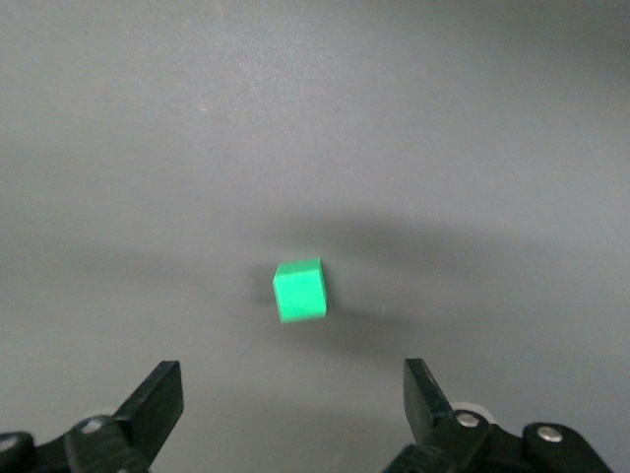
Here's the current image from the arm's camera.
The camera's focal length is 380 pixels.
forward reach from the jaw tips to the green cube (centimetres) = 12.2
